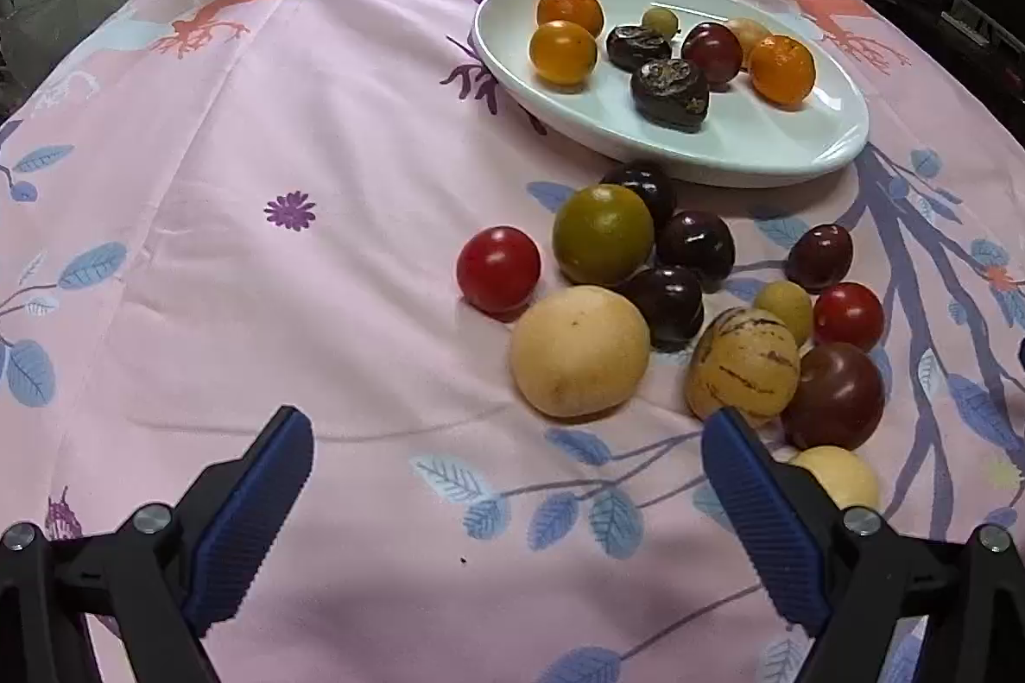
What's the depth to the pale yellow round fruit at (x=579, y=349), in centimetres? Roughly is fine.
16 cm
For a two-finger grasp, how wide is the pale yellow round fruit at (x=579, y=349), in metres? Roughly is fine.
0.05 m
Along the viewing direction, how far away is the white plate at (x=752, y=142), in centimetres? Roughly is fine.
27 cm
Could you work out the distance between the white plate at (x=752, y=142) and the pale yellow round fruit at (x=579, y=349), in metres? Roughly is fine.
0.19 m
